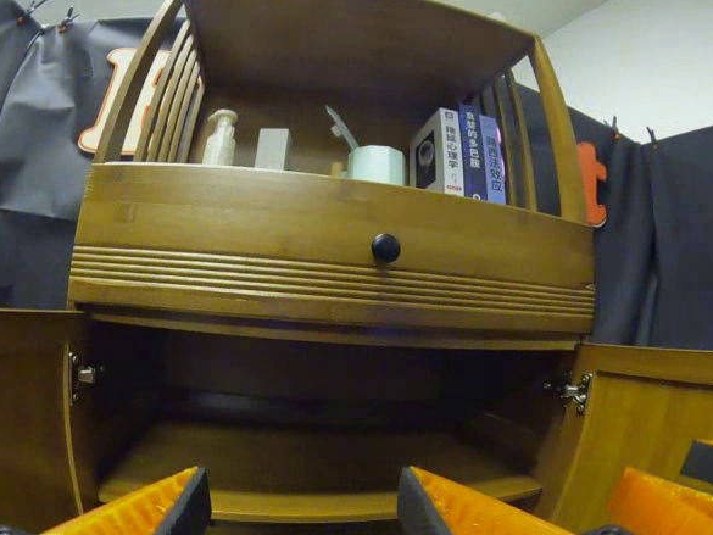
**How far back from the lens is the wooden shoe cabinet @ 333,241? Round it. Tell me briefly.**
The camera is 13 inches from the wooden shoe cabinet @ 333,241.

**In three-dimensional space, how far apart are the bare shelf @ 310,474 and the wooden shoe cabinet @ 333,241? Round it. Tell me briefly.**
They're about 12 inches apart.

**How far is the spot at 575,410 from me, looking through this camera? Round it. Tell me briefly.**
It's roughly 14 inches from the lens.

**Compared with the bare shelf @ 310,474, is the spot at 601,407 closer to the camera? Return a boolean.**
true

